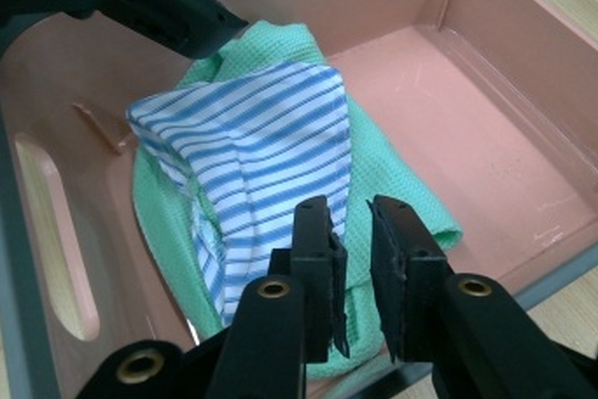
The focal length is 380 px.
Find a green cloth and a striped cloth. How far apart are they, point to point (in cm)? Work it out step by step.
Green cloth: pixel (270, 44), depth ≈ 19.6 cm
Striped cloth: pixel (245, 135), depth ≈ 18.6 cm
Gap across the image ≈ 5.0 cm
Depth gap = 19.6 − 18.6 = 1.0 cm
Distance = √(gap across the image² + depth gap²) = √(5.0² + 1.0²) = 5.1 cm
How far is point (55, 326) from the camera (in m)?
0.102
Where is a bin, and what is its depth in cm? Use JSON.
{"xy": [535, 126], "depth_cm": 22.6}
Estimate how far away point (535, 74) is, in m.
0.223
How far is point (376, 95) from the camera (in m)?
0.239
